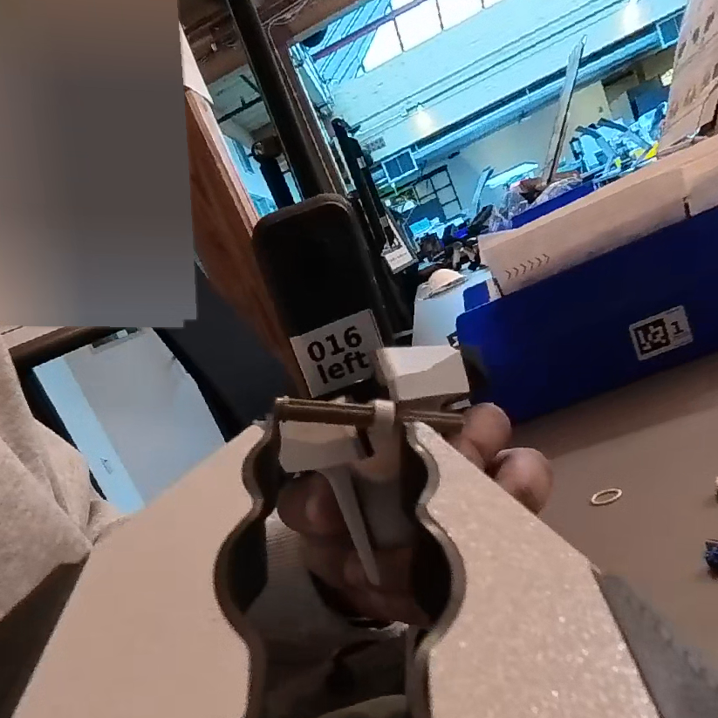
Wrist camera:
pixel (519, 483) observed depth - 23.2 centimetres
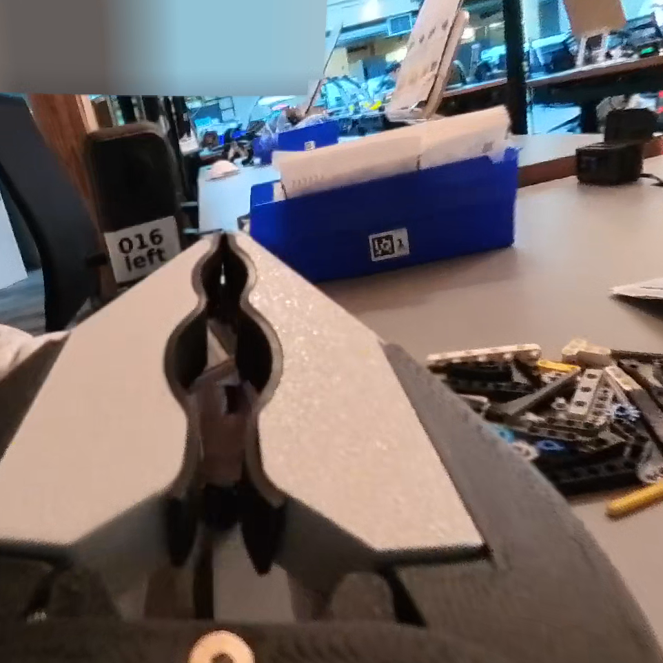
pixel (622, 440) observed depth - 29.2 centimetres
